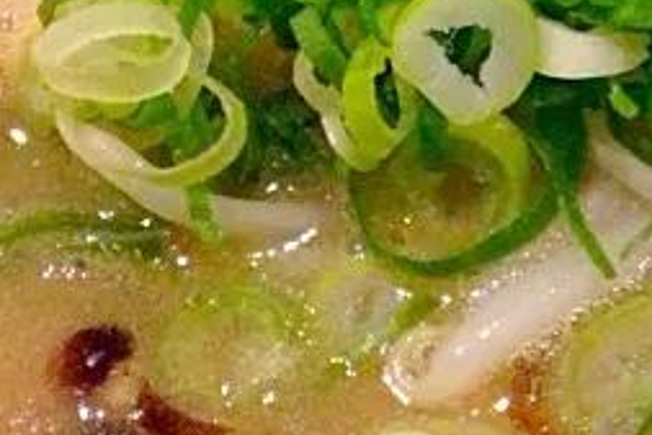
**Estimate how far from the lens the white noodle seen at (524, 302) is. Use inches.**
9.0

